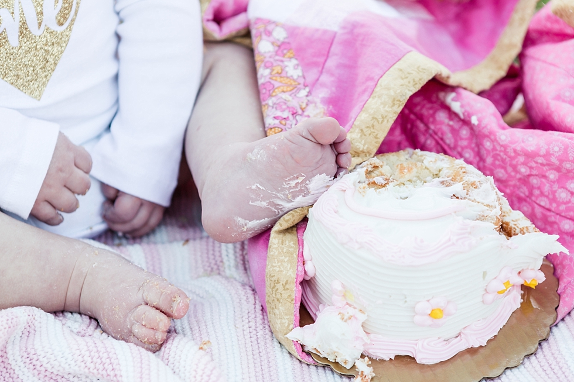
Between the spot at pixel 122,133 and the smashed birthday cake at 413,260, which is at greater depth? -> the spot at pixel 122,133
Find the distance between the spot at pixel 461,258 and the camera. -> 472 mm
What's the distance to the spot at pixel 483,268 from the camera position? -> 483 mm
